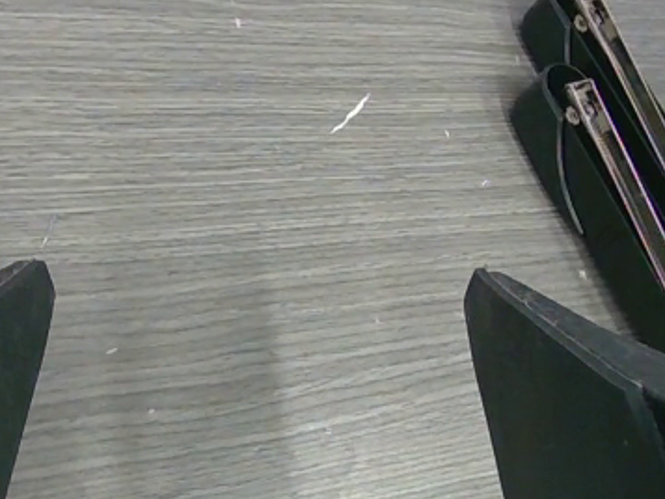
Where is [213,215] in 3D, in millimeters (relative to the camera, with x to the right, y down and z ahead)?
(-41, -12, 248)

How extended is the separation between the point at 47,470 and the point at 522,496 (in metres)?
0.14

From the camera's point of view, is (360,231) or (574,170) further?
(574,170)

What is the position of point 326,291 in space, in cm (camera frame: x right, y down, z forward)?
(-0.2, 1.4, 25.7)

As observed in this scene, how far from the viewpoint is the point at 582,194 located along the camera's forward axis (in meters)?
0.29

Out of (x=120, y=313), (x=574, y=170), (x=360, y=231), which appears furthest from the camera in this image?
(x=574, y=170)

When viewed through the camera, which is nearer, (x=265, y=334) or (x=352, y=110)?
(x=265, y=334)

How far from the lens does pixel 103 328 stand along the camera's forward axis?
0.22 meters

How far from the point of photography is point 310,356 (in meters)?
0.25

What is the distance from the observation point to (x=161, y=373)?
0.743 feet

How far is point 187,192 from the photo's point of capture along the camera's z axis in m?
0.25

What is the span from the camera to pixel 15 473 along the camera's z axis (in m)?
0.20

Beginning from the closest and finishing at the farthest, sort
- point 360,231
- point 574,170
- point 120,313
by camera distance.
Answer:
1. point 120,313
2. point 360,231
3. point 574,170

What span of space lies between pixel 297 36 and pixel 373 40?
3.4cm

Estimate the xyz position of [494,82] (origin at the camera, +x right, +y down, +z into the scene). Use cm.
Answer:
(6.9, -7.2, 31.5)

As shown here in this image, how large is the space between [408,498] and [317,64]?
0.16 m

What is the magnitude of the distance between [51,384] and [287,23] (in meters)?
0.16

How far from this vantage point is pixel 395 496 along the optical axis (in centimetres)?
24.7

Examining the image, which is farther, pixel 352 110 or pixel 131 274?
pixel 352 110

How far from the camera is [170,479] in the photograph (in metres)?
0.22

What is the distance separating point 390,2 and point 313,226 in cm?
11.0

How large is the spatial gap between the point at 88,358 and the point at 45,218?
46 mm

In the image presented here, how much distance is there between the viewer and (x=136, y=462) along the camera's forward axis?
8.54 inches
